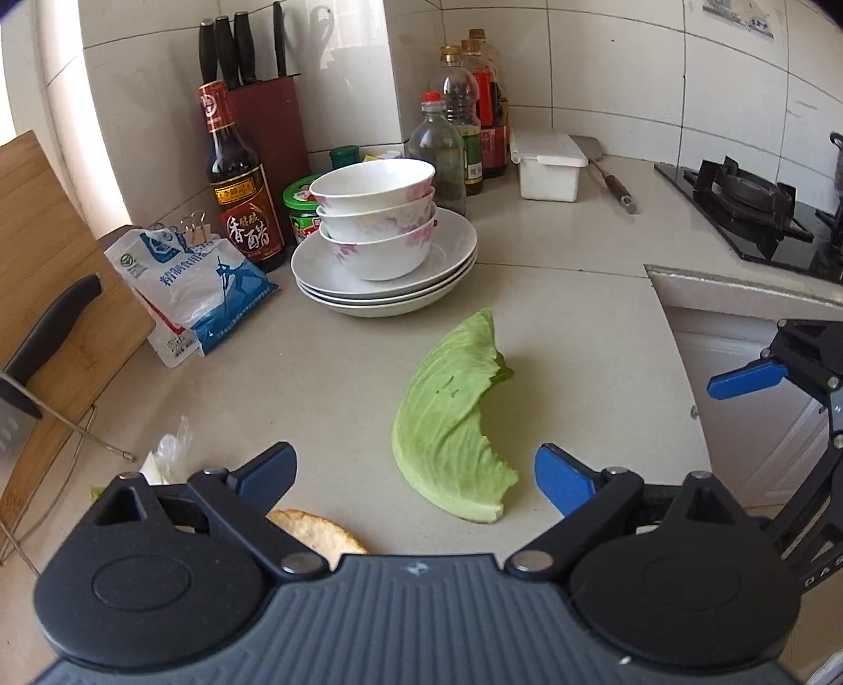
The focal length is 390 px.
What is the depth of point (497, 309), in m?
0.349
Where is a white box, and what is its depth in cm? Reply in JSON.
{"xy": [548, 160], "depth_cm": 48.2}
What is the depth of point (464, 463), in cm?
20.0
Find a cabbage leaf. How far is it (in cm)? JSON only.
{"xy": [452, 465], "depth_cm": 20.3}
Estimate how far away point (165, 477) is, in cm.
19.6
